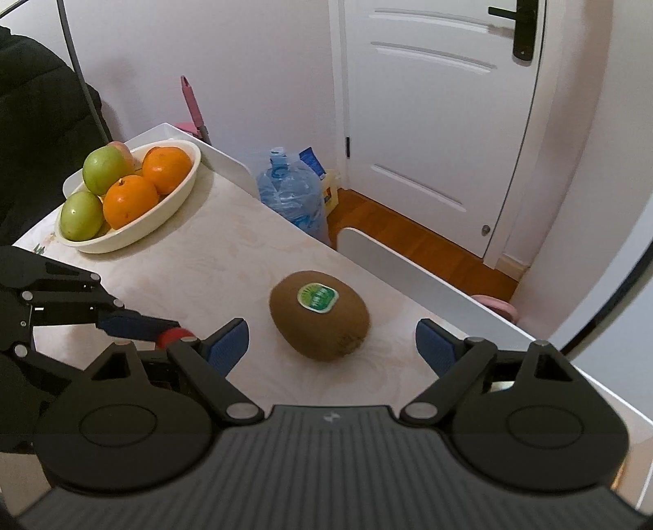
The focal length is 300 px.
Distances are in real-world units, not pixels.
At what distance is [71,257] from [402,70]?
1113 millimetres

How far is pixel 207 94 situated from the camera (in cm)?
83.5

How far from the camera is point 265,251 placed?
9.33 inches

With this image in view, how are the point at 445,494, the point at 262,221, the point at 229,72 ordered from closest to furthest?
the point at 445,494 → the point at 262,221 → the point at 229,72

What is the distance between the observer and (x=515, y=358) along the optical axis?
0.250ft

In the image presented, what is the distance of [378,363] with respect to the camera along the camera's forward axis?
0.169 m

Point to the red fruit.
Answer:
(176, 335)

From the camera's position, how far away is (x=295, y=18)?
2.882ft

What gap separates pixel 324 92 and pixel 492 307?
1.105 meters

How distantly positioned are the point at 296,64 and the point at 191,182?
0.979m

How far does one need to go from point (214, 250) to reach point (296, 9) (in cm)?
109.1

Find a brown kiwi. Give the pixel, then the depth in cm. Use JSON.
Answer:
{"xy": [318, 314], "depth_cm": 15.6}

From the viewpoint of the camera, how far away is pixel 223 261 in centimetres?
23.3

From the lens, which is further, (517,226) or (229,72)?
(517,226)

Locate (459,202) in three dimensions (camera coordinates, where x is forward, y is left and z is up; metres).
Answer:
(1.113, -0.508, 0.193)

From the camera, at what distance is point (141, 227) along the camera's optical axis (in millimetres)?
238

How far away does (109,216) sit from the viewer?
23.2cm

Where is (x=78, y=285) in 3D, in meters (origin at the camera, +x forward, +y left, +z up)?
(0.135, 0.153, -0.021)

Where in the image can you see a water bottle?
(292, 196)

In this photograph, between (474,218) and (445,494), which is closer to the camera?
(445,494)
